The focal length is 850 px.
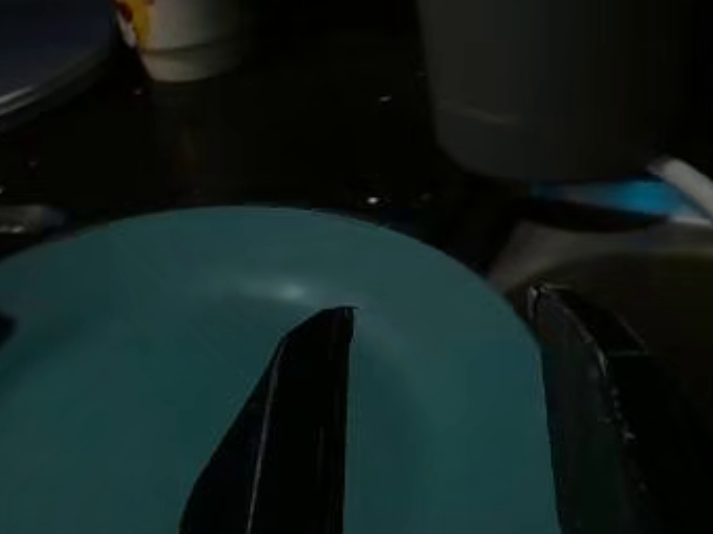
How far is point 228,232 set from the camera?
11.75 inches

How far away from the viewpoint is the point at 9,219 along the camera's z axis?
15.40 inches

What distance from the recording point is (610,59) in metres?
0.308

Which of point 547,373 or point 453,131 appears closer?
point 547,373

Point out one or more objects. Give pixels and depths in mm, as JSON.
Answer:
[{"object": "plate", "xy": [83, 505], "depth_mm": 234}]

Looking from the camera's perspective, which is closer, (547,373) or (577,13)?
(547,373)

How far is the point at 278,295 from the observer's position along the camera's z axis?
0.281 meters

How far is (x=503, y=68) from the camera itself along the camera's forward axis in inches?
12.53

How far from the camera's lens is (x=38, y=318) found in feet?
0.930

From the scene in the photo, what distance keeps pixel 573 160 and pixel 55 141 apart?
10.90 inches

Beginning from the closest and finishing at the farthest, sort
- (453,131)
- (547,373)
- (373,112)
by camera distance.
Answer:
(547,373)
(453,131)
(373,112)

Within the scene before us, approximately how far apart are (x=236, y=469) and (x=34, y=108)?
0.456m

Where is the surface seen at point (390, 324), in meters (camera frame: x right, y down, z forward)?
(0.009, 0.016, 0.253)

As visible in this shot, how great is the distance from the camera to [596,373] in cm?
8.5

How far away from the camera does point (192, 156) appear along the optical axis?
414 millimetres

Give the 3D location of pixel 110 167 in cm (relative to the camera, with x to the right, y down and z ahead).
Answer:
(-12.3, -5.1, 41.9)

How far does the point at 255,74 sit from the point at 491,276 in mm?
216

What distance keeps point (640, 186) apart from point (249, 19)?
0.255m
